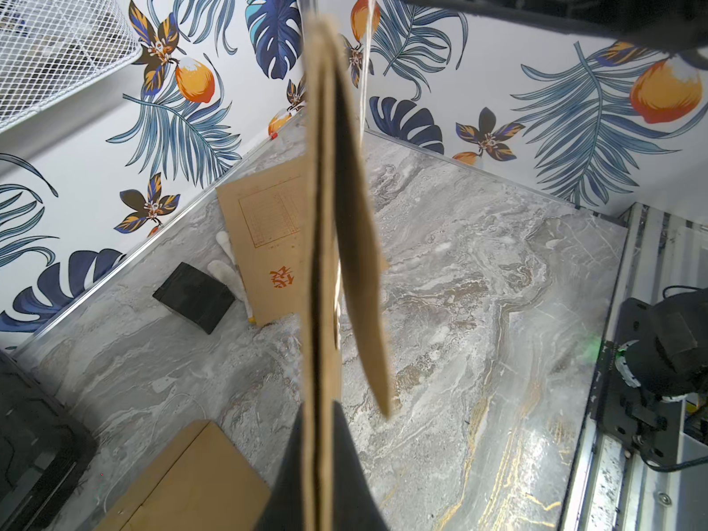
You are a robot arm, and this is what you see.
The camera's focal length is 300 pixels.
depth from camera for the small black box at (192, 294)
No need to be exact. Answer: 46cm.
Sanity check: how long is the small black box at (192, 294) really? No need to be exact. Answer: 11cm.
